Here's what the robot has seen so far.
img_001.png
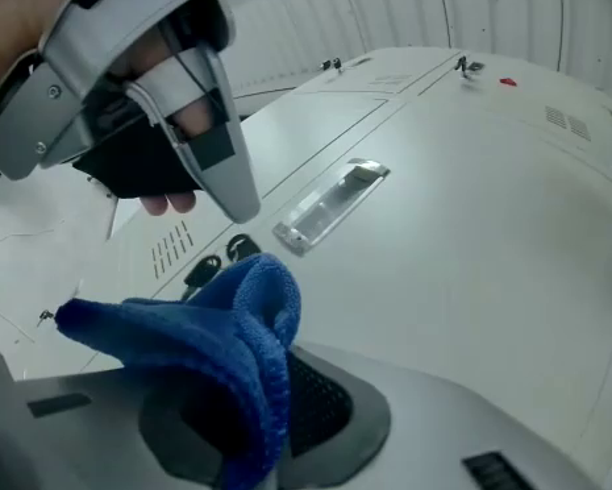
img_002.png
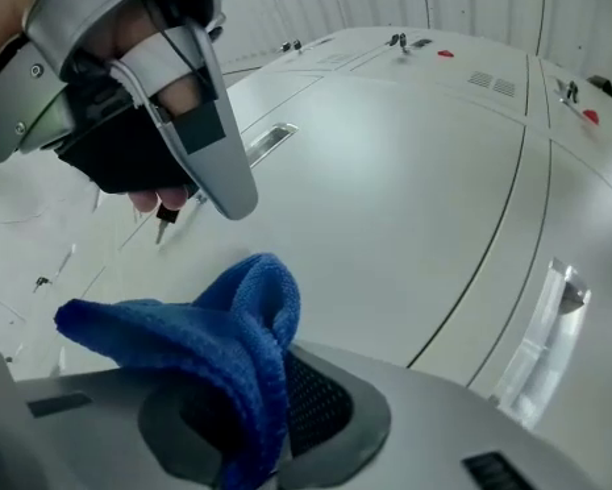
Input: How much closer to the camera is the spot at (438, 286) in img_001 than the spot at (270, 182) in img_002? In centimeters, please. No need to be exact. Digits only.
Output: 7
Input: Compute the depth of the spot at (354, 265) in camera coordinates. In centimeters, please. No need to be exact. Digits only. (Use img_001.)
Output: 13
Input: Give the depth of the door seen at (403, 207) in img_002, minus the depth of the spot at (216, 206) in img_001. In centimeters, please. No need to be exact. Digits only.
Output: -9
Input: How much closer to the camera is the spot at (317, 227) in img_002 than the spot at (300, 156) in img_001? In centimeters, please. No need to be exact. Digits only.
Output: 8
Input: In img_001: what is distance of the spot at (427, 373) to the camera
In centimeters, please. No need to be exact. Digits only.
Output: 8
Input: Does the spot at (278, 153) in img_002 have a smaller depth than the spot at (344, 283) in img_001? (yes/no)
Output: No.
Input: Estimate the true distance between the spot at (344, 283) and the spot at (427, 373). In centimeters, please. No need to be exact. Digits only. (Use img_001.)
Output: 7
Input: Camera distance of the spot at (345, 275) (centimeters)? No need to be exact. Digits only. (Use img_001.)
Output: 13
